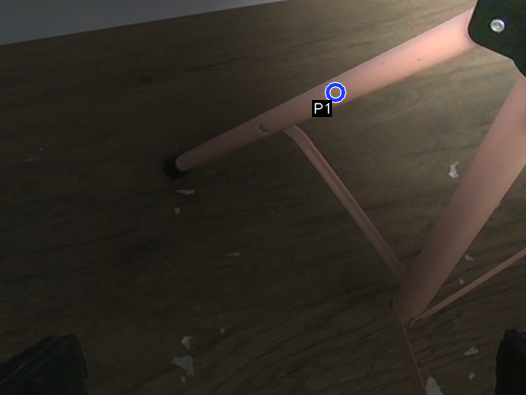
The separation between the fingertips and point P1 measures 17.3cm.
